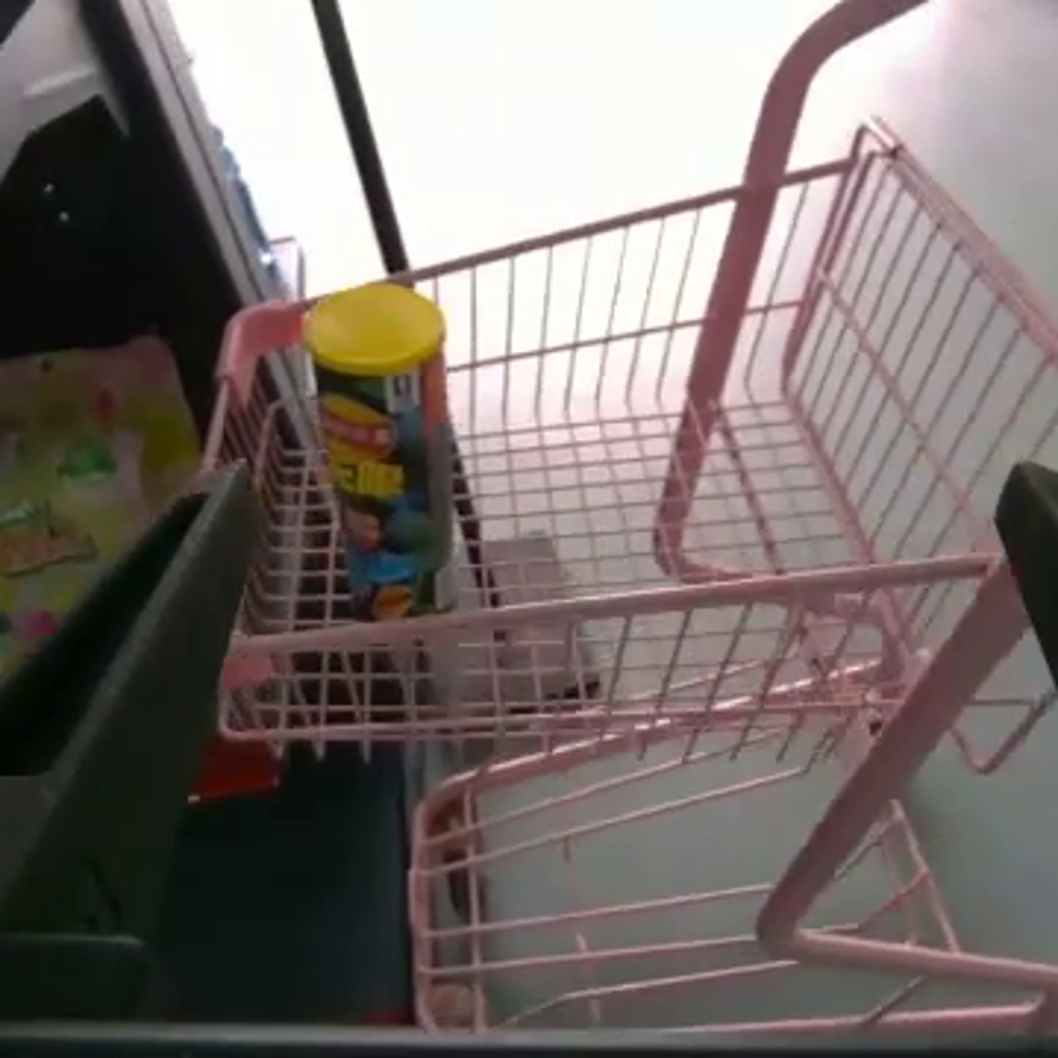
**What's the depth of the yellow lid in this frame? Use centimeters.**
47.4 cm

**How much is the width of the yellow lid? Use centimeters.**
6.6 cm

